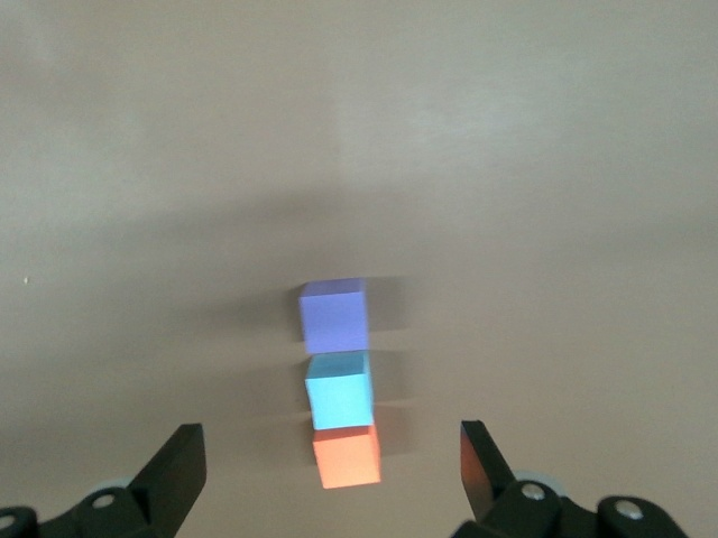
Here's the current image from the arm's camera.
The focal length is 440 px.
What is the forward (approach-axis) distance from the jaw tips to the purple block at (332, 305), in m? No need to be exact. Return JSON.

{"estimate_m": 0.26}

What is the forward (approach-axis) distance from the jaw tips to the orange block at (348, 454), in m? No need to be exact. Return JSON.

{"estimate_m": 0.28}

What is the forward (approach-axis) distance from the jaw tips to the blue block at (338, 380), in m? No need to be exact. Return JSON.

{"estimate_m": 0.28}

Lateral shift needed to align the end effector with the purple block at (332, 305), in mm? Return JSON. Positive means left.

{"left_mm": 15}

